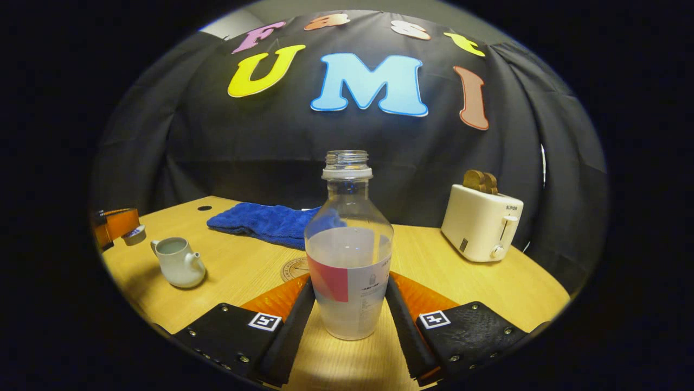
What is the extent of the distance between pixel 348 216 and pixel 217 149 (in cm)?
73.3

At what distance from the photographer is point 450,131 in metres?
0.415

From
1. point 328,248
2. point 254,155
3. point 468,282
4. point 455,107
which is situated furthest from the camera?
point 254,155

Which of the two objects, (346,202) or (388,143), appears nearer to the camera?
(346,202)

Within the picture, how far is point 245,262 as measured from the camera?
244 mm

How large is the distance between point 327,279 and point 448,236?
39.1cm

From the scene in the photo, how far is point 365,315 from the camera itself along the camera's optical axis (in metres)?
0.101

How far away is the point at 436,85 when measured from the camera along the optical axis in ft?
1.253

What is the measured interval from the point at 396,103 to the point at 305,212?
43.5 centimetres

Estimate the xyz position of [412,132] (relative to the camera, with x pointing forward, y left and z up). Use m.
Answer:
(0.439, -0.181, 0.219)

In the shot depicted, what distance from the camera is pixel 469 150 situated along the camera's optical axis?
1.368ft

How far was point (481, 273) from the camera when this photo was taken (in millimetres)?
225

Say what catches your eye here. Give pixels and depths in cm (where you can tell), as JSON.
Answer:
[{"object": "uncapped water bottle", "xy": [348, 255]}, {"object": "open teapot", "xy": [178, 263]}, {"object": "coaster", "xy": [294, 267], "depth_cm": 25.2}, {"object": "table", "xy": [244, 266], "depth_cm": 23.2}]

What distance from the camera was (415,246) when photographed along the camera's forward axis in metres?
0.368

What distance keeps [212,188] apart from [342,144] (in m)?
0.600

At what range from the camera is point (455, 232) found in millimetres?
346

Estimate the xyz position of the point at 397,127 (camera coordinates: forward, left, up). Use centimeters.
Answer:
(44.3, -13.8, 23.4)

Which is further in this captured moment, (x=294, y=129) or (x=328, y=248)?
(x=294, y=129)
